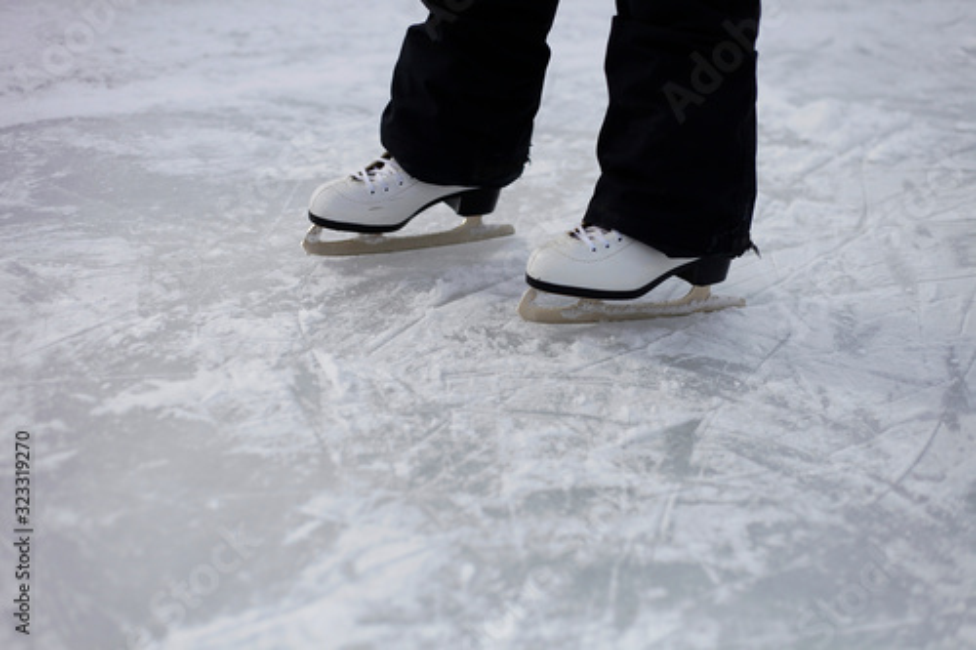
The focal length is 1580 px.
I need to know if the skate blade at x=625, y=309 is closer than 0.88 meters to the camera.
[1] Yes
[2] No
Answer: 2
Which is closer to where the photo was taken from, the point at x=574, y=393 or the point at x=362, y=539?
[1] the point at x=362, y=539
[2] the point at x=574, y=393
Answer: 1
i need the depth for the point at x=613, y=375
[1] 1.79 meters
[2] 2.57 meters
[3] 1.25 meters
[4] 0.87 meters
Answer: 1
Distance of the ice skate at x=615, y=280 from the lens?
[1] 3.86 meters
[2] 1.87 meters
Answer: 2
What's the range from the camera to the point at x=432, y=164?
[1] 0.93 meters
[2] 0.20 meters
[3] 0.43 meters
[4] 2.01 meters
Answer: 4
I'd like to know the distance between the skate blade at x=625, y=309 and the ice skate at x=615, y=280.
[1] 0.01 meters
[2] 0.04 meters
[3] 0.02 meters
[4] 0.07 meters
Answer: 4
